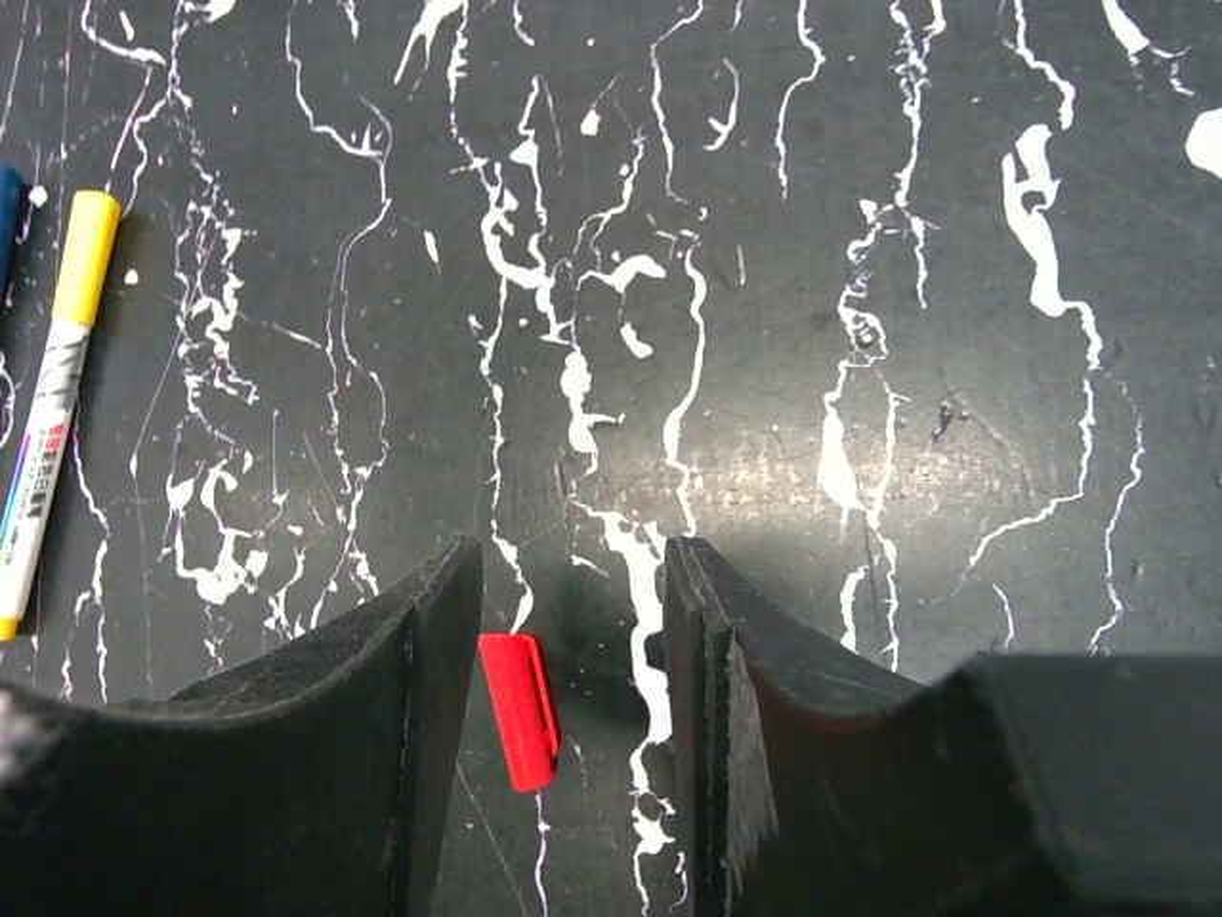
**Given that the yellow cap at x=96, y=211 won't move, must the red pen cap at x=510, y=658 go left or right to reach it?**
Left

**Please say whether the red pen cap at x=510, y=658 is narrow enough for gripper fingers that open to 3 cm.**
Yes

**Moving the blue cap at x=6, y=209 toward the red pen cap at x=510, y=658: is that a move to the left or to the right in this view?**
Right

